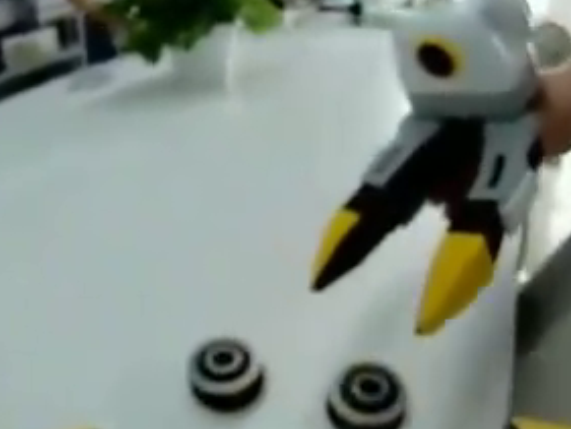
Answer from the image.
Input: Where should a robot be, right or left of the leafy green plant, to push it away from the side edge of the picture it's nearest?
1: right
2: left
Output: 2
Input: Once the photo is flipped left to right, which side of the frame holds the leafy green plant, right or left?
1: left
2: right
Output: 2
